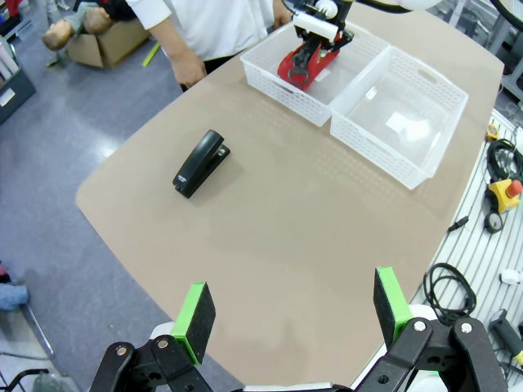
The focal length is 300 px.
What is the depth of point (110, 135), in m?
1.702
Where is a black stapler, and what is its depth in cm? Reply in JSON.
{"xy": [209, 151], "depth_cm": 48.5}
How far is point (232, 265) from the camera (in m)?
0.461
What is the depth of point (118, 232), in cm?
48.2
